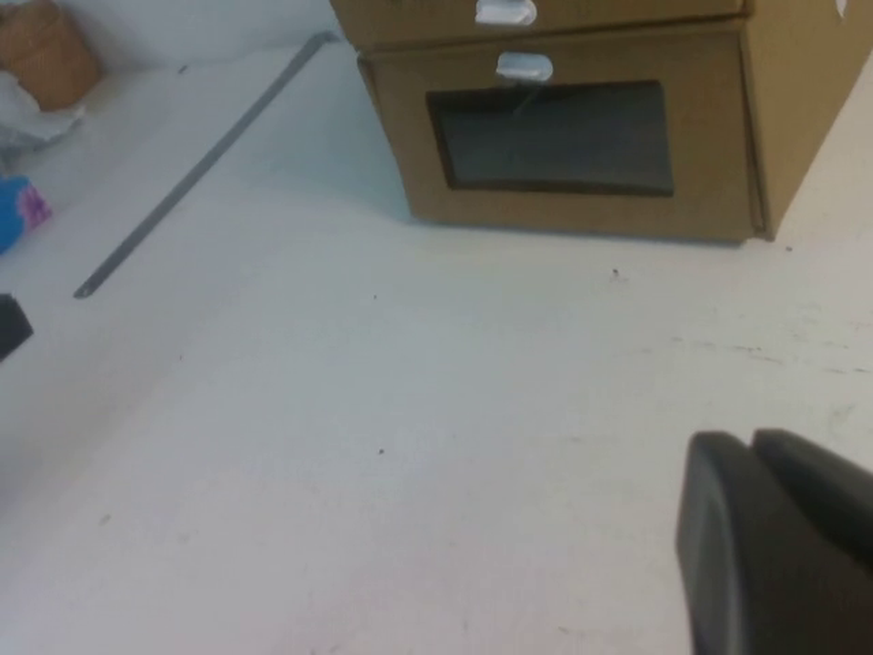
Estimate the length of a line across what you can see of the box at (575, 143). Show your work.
True size ≈ 31.6 cm
Edge pixels: (400, 168), (839, 108)
Size in the image = √((839 - 400)² + (168 - 108)²) = 443 px
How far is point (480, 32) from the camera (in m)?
0.510
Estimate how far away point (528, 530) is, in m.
0.419
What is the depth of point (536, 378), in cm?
50.1
